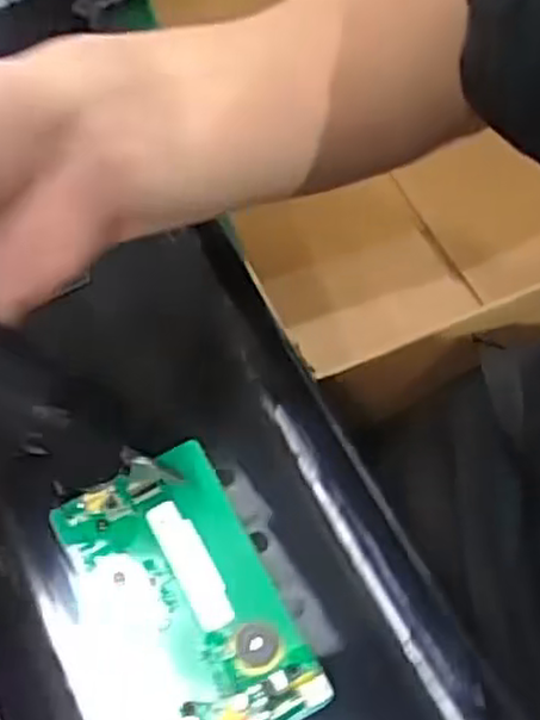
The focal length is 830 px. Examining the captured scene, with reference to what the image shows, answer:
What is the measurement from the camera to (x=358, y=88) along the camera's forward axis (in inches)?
12.66

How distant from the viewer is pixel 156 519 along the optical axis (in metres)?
0.302

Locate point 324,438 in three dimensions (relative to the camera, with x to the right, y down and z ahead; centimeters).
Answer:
(2.1, 3.0, 31.1)

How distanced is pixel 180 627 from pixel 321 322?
638mm

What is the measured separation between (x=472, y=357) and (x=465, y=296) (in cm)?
34.4

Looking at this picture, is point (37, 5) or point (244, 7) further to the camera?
point (244, 7)

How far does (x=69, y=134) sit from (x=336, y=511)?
0.156m

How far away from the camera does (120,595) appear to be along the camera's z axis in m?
0.291

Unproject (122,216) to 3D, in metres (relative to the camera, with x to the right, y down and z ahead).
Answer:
(-0.042, -0.040, 0.243)

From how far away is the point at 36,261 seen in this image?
23.3 centimetres

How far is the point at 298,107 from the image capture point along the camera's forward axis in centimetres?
29.3

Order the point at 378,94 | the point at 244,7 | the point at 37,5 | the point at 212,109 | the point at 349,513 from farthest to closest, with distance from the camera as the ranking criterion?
the point at 244,7, the point at 37,5, the point at 378,94, the point at 349,513, the point at 212,109

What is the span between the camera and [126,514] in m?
0.302

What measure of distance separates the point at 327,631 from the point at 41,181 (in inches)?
6.83

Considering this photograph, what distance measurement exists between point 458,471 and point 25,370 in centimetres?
37.2

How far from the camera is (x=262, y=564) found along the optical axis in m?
0.294

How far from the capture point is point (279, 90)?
0.945ft

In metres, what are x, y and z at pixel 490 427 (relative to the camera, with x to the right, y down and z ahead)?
(0.149, 0.047, 0.553)

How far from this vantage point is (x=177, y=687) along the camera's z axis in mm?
277

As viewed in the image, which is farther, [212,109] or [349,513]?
[349,513]

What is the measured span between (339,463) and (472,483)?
26.2 centimetres

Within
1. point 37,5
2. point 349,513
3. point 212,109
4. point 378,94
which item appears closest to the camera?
point 212,109
